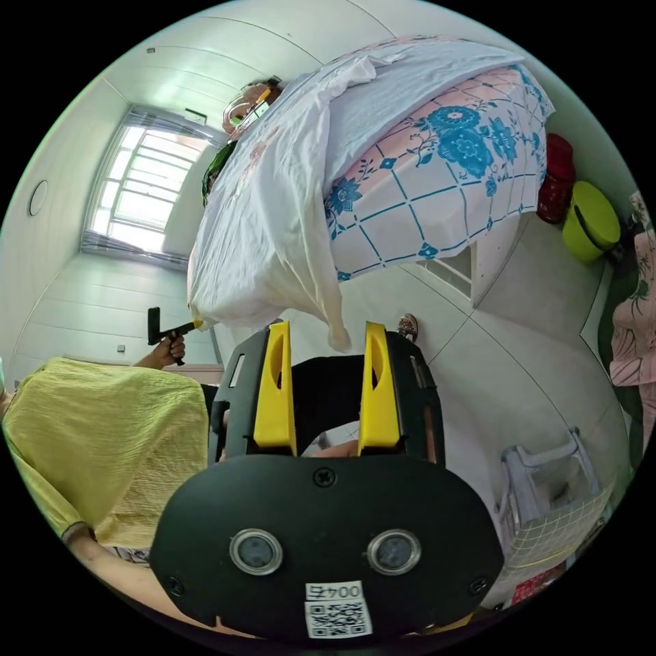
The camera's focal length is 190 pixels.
Prompt: Looking at this photo, what's the depth of the spot at (x=407, y=186)?
(A) 0.068 meters
(B) 0.031 meters
(C) 0.101 meters
(D) 0.046 meters
Response: (C) 0.101 meters

Prompt: Taking depth into account, what's the distance between the spot at (x=408, y=199) and the spot at (x=348, y=206)?
(A) 0.045 meters
(B) 0.029 meters
(C) 0.018 meters
Response: (A) 0.045 meters

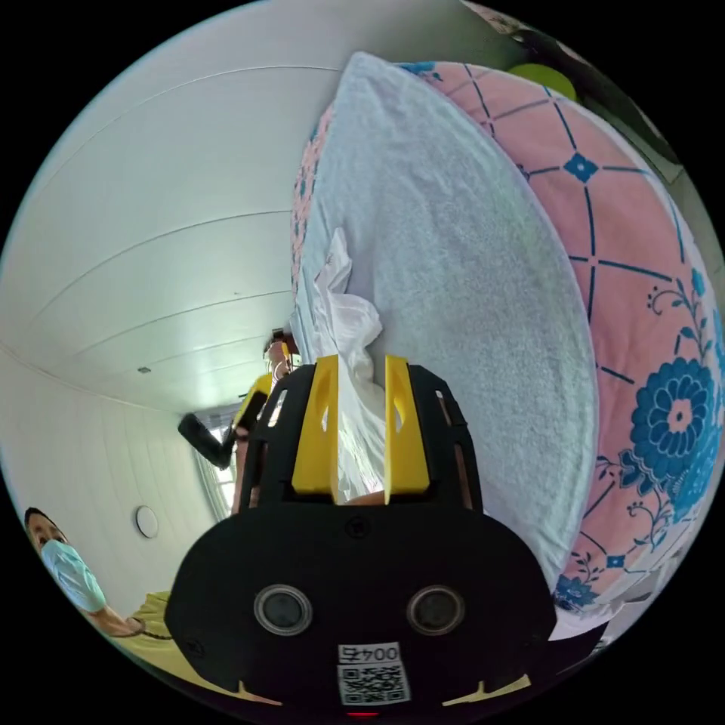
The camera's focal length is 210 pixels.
Prompt: Looking at this photo, what's the depth of the spot at (x=462, y=366)?
(A) 0.301 meters
(B) 0.626 meters
(C) 0.145 meters
Response: (C) 0.145 meters

Prompt: Taking depth into account, what's the distance between the spot at (x=543, y=458) and the spot at (x=269, y=285)?
(A) 0.389 meters
(B) 0.751 meters
(C) 2.795 meters
(D) 1.448 meters
Response: (D) 1.448 meters

